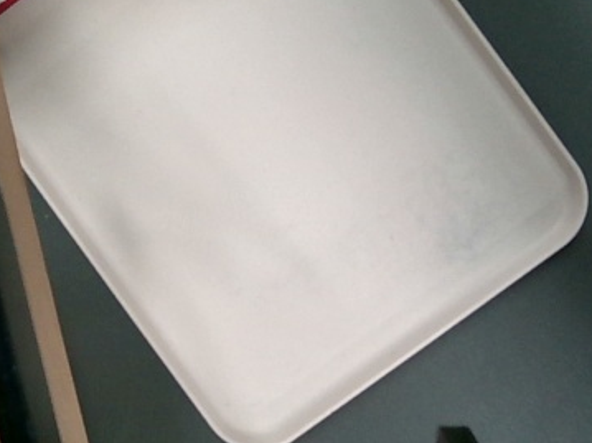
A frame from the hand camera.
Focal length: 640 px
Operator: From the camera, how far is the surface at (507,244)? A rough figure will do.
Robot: The depth is 39 centimeters.
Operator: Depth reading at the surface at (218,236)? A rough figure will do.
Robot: The camera is 39 centimeters from the surface at (218,236).
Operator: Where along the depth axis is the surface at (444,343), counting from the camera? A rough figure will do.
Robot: Looks like 39 centimeters.
